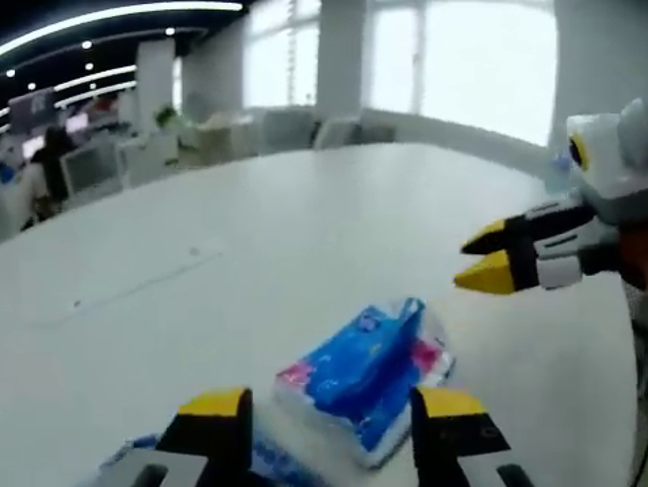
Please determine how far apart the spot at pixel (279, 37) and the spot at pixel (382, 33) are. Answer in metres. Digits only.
1.618
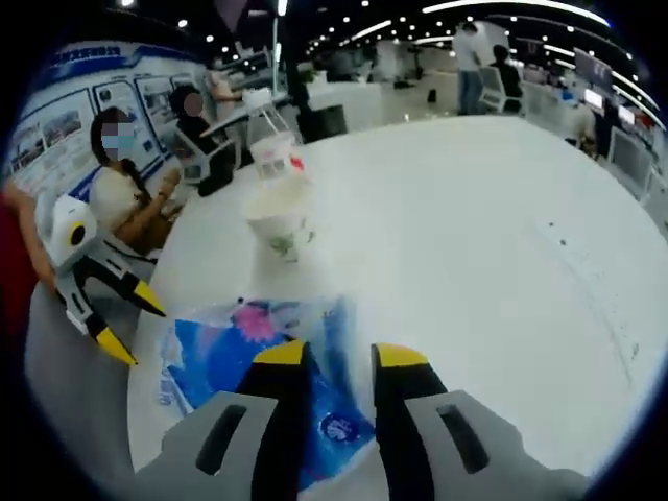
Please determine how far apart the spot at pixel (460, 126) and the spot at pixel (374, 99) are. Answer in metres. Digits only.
1.425
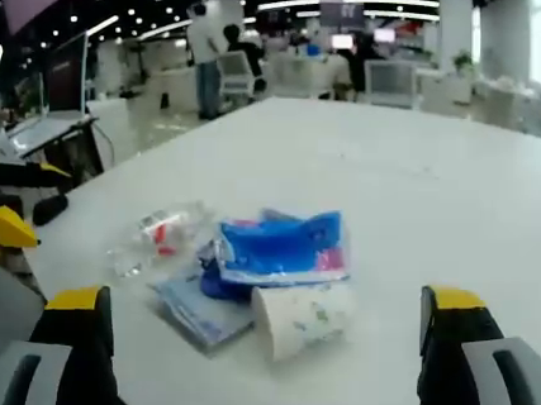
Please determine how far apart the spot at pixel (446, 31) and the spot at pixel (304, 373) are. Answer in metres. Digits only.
5.894
